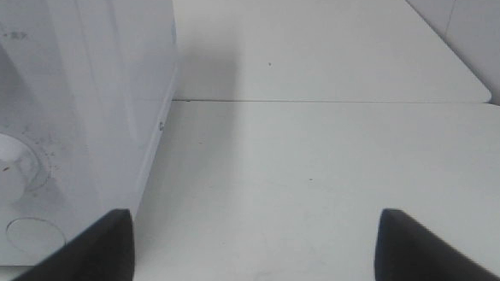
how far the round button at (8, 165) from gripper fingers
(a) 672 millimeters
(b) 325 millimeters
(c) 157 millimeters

(c)

